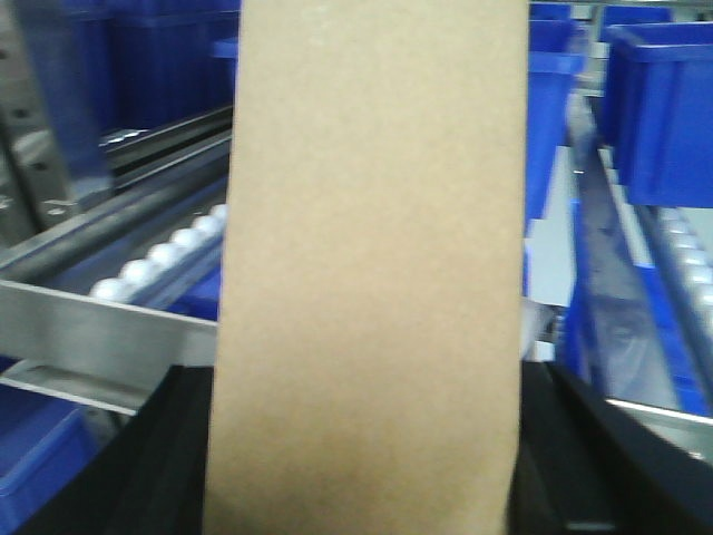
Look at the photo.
[request] Is pixel column 442, row 276 less than 4 cm away from where the picture was taken? (yes/no)
[reply] No
[request] What's the range from the camera to pixel column 362, row 21? In cm, please.
[reply] 8.8 cm
[request] Can you tell how far pixel column 287, row 383 is from the camera? In cm, please.
[reply] 8.7 cm
[request] Distance of pixel column 32, row 274 relative to pixel column 446, row 167? In cm, please.
[reply] 45.1 cm
[request] What depth would a depth sensor at the camera report for pixel column 32, row 274? In cm, please.
[reply] 44.6 cm
